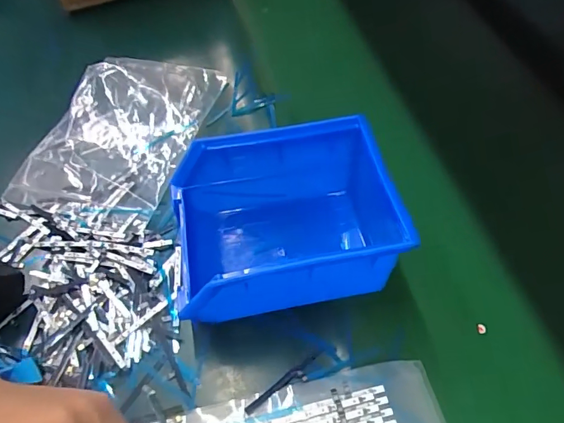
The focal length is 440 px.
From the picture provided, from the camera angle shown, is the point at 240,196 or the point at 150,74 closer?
the point at 240,196

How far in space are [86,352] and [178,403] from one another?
68mm

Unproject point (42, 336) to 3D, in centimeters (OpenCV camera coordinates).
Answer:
(-15.5, 8.1, 28.7)

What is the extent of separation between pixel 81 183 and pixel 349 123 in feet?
0.705

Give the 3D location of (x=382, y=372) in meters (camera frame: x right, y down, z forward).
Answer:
(0.061, 0.098, 0.268)

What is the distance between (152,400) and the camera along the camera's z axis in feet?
0.863

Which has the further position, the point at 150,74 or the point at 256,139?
the point at 150,74

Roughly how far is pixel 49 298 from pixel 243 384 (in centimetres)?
14.5

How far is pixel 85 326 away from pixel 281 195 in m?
0.160

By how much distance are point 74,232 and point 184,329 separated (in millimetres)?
114

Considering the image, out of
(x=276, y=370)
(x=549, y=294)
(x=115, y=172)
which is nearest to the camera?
(x=276, y=370)

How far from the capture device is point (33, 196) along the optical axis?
352mm

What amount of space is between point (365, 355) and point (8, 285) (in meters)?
0.232

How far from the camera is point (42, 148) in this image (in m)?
0.381

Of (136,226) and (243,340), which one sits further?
(136,226)

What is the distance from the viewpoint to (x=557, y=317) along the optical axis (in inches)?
17.86

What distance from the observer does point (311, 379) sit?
267 millimetres

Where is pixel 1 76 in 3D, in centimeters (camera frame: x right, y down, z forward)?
(-46.8, -22.5, 74.5)

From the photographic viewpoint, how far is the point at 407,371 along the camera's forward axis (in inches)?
10.82

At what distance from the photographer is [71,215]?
34.0 cm

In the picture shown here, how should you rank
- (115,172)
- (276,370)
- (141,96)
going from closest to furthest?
(276,370) → (115,172) → (141,96)

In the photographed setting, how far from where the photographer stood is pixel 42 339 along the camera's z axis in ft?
0.936

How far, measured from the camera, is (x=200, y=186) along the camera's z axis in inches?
12.43
